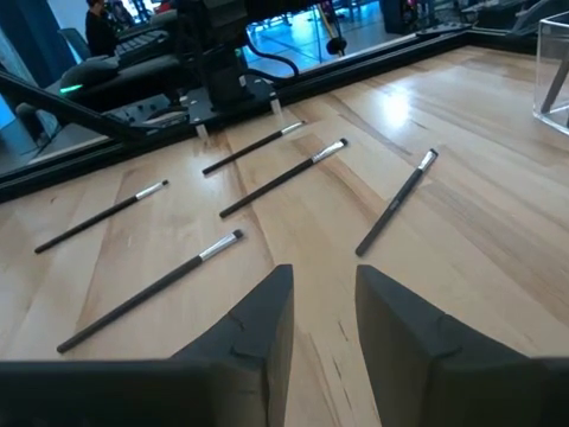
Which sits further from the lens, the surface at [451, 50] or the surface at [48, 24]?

the surface at [48, 24]

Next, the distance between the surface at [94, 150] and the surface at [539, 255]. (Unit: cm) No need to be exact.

55 centimeters

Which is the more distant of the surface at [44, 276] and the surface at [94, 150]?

the surface at [94, 150]

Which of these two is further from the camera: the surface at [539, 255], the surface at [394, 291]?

the surface at [539, 255]

